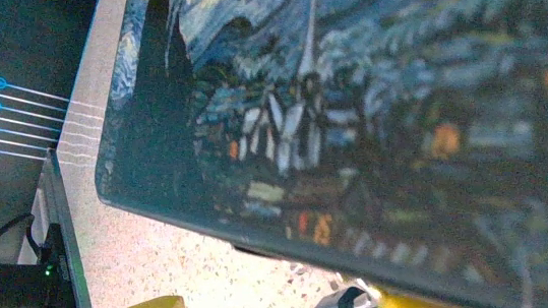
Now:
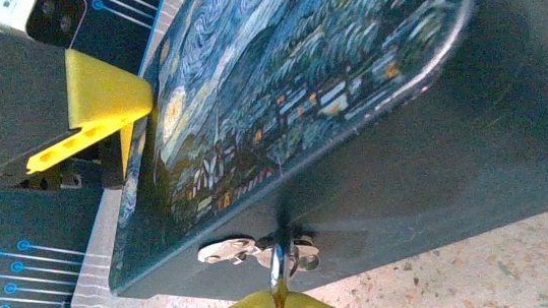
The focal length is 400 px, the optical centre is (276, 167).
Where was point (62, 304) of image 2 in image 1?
[47, 150]
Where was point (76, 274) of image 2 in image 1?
[61, 121]
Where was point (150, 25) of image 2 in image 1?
out of view
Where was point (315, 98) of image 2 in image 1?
out of view
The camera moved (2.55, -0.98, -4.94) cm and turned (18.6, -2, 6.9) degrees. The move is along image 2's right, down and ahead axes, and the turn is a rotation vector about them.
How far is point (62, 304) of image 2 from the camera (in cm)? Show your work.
In image 1: (47, 150)
Lens distortion: small
Without the rotation = (47, 150) rotated by (-18.6, 2, -6.9) degrees = (62, 310)
Parallax in y = 310 - 304 = 6 px, too small to triangulate
Depth by eye ≈ 70.0 cm
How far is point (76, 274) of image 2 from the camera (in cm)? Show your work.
In image 1: (61, 121)
Lens distortion: small
Without the rotation = (61, 121) rotated by (-18.6, 2, -6.9) degrees = (77, 278)
Parallax in y = 278 - 274 = 4 px, too small to triangulate
Depth by eye ≈ 70.9 cm
